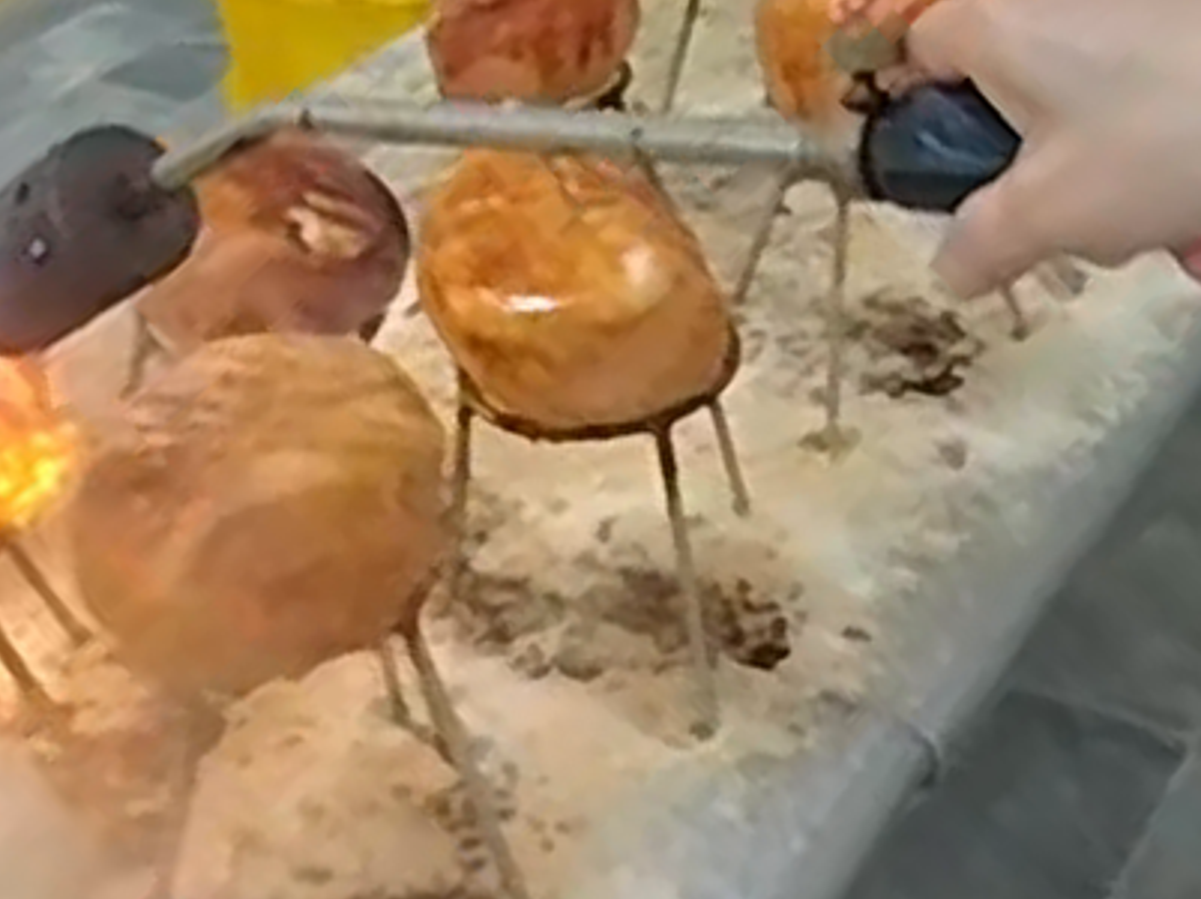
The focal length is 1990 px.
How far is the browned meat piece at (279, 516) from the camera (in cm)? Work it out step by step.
Opposite edges: (62, 518), (447, 518)
Physical size ≈ 13.4 cm
Apparent size = 447 - 62 = 385 px
Distance from the camera = focal length · physical size / apparent size = 1990 · 13.4 / 385 = 69.3 cm
